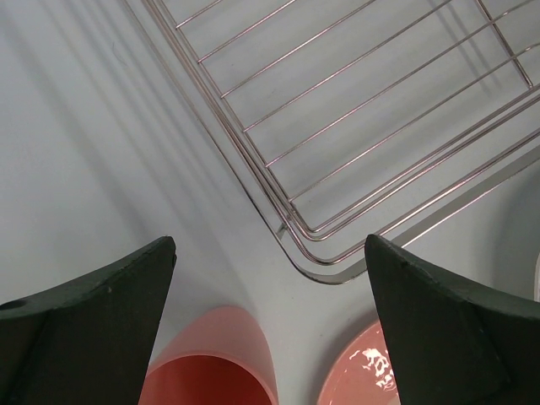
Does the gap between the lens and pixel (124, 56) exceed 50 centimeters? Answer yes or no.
no

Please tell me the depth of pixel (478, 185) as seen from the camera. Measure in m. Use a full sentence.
The distance from the camera to pixel (478, 185) is 0.264 meters.

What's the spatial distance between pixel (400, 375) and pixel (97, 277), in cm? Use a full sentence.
The actual distance between pixel (400, 375) and pixel (97, 277) is close to 10.2 centimeters.

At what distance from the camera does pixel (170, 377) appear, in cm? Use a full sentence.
The range from the camera to pixel (170, 377) is 20.6 centimeters.

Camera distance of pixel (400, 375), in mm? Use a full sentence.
Pixel (400, 375) sits 111 millimeters from the camera.

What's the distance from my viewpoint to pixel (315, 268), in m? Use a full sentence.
The estimated depth of pixel (315, 268) from the camera is 0.264 meters.

